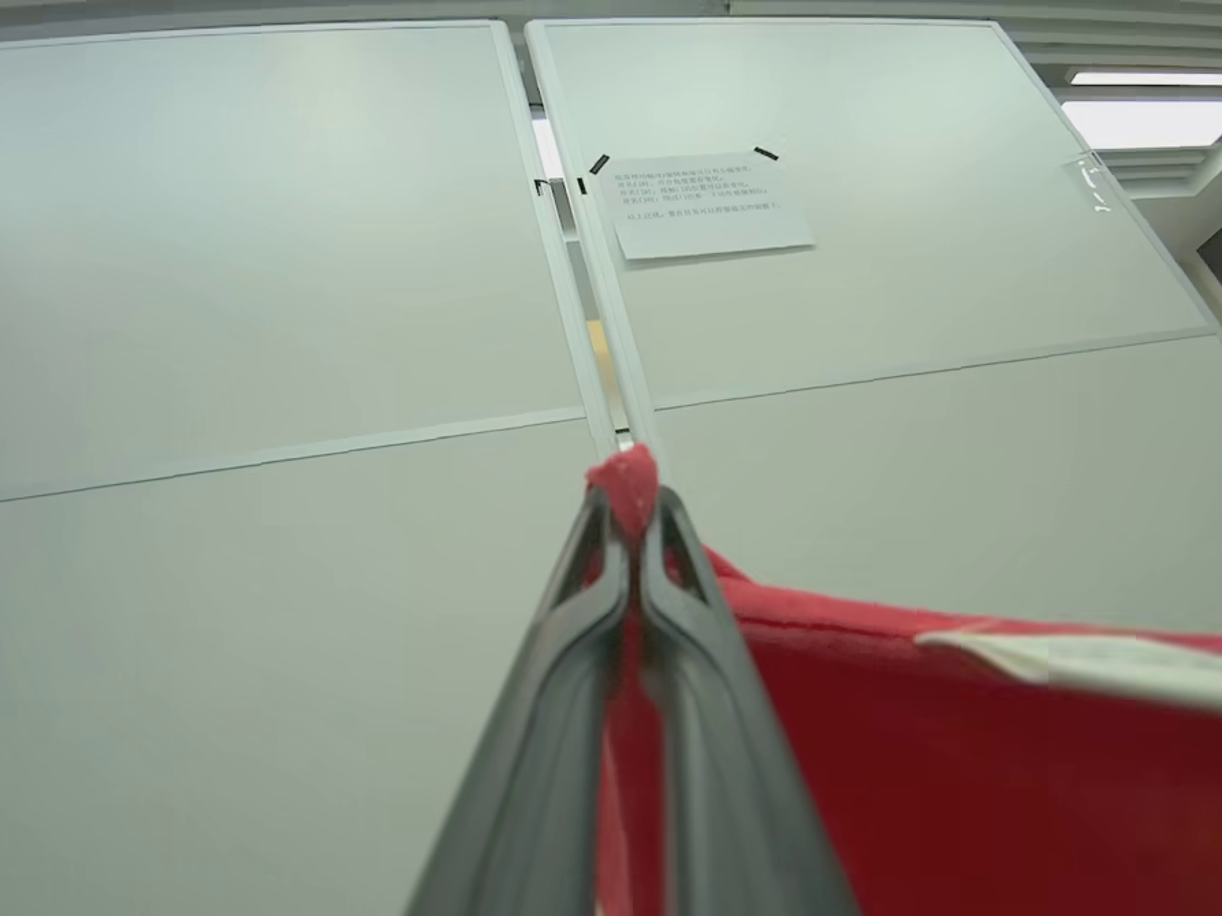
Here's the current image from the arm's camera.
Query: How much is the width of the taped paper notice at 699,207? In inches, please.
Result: 5.2 inches
